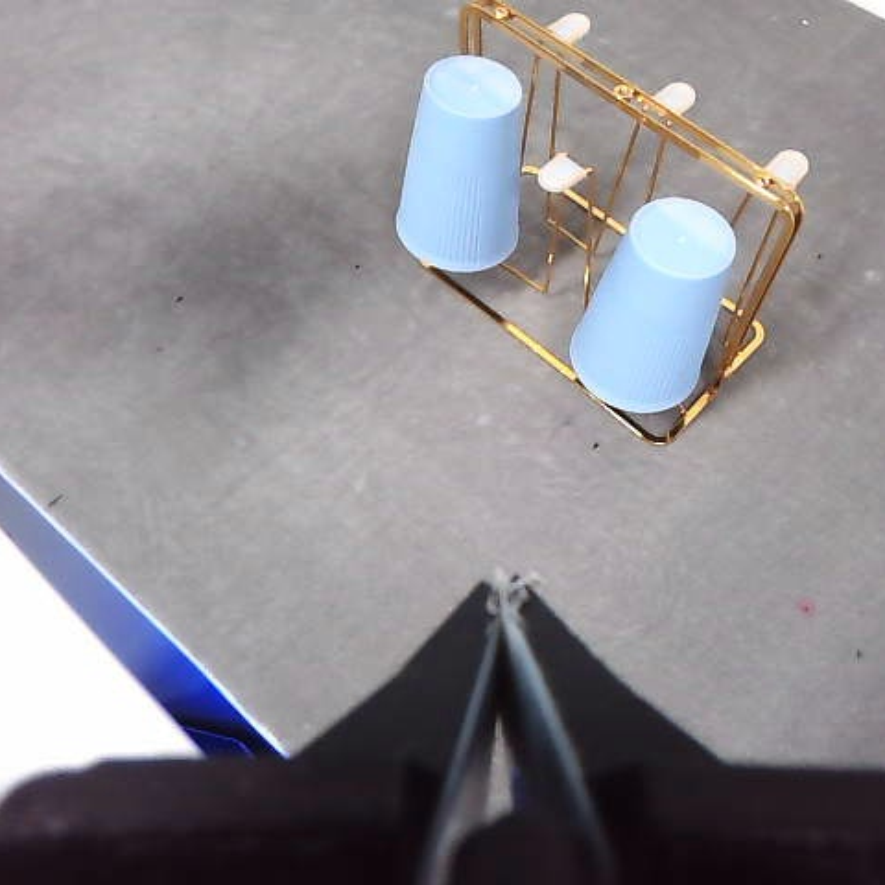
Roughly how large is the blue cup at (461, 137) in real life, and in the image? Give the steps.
Physical span ≈ 12.1 cm
Edges: (455, 269), (465, 56)
Span in the image = √((465 - 455)² + (269 - 56)²) = 213 px
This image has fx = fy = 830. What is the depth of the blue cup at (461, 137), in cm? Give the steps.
Depth = focal length · physical span / span in the image = 830 · 12.1 / 213 = 47.2 cm
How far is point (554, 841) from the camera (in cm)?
8.0
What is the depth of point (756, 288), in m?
0.459
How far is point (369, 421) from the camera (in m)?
0.531
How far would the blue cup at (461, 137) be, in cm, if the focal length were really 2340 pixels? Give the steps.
Depth = focal length · physical span / span in the image = 2340 · 12.1 / 213 = 132.9 cm
